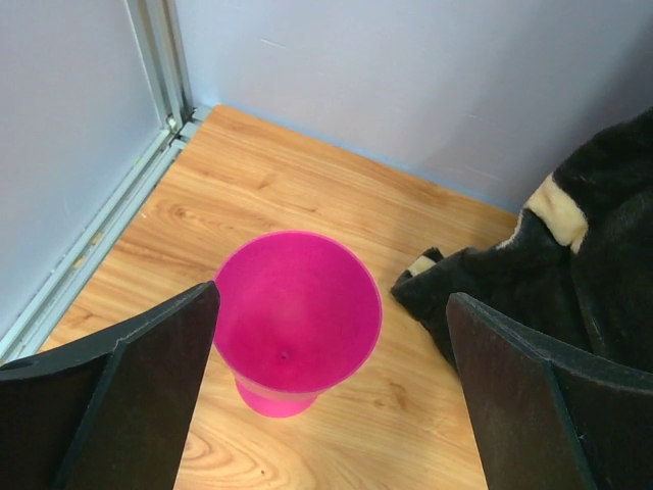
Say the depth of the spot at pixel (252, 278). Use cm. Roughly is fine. About 22 centimeters
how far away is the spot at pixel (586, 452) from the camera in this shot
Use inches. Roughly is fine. About 3 inches
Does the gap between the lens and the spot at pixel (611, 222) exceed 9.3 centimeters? Yes
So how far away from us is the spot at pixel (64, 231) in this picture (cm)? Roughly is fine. About 39 centimeters
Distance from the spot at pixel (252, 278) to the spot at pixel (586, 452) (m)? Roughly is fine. About 0.18 meters
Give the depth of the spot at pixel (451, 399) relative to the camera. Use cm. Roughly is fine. About 35 centimeters
